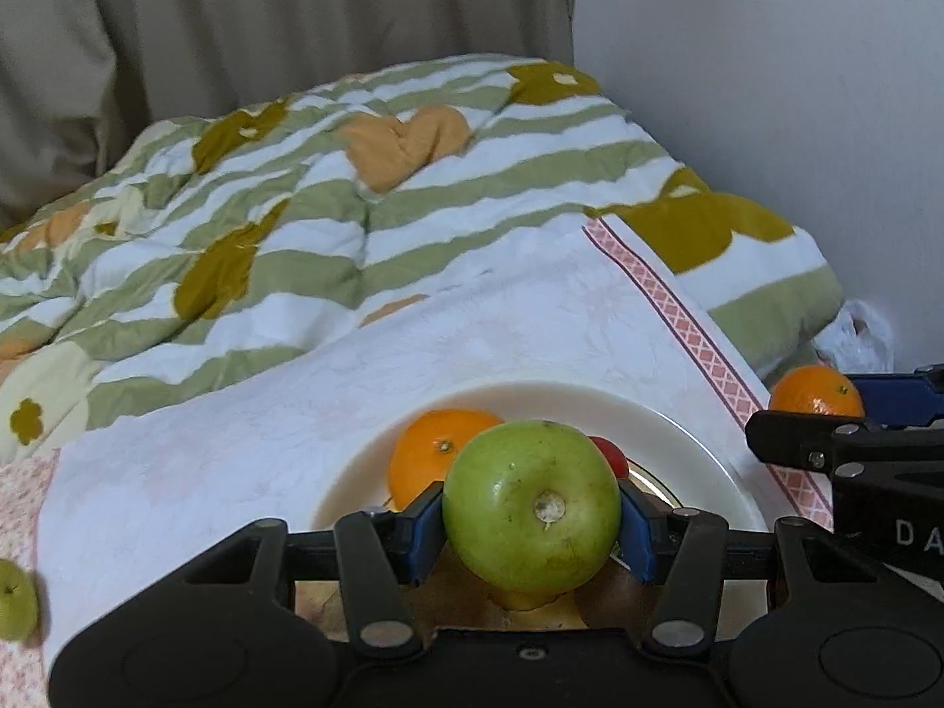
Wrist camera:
Query: Can the hand, opened 62 millimetres, get around the green apple seen at 531,511? (yes/no)
Result: Yes.
Query: Depth estimate for the green apple seen at 531,511, please. Measure in mm. Use a full sentence.
Result: The green apple seen at 531,511 is at a depth of 123 millimetres.
Query: Compute the norm of the vector from the white plate seen at 649,439 to the green apple seen at 531,511. Measure in mm. Use a full sentence.
Result: Measured point to point, the white plate seen at 649,439 and the green apple seen at 531,511 are 118 millimetres apart.
Query: Find the depth of the white plate. Measure in mm. Use a full sentence.
Result: The distance between the camera and the white plate comes out to 227 millimetres.
